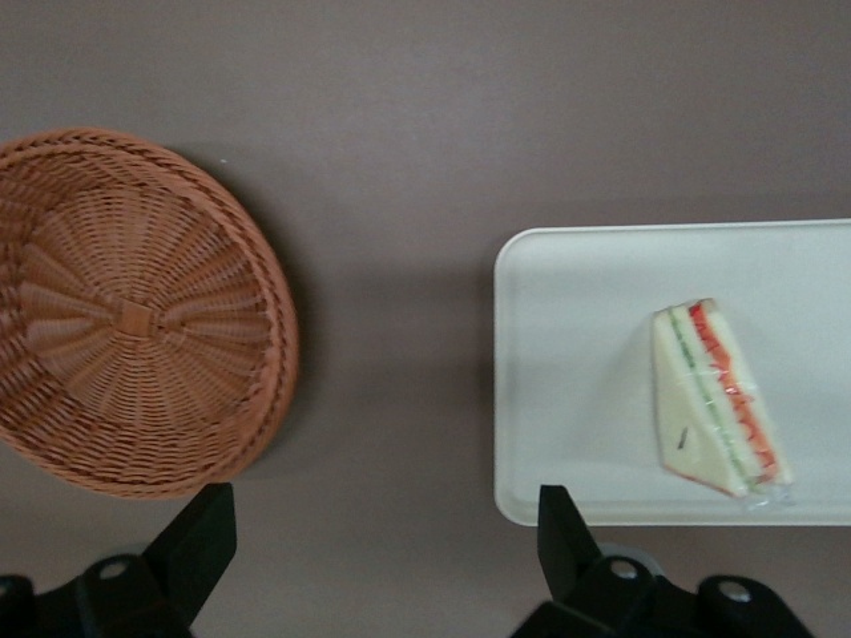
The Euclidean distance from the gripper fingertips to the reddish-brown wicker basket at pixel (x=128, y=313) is 36.9 cm.
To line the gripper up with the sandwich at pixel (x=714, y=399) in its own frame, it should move 22.0 cm to the right and 3.5 cm down.
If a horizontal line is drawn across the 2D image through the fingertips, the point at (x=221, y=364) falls above it.
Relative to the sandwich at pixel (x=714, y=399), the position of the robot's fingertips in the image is lower.
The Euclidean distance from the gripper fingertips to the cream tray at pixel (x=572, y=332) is 29.8 cm.
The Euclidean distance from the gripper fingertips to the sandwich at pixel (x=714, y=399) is 30.2 cm.
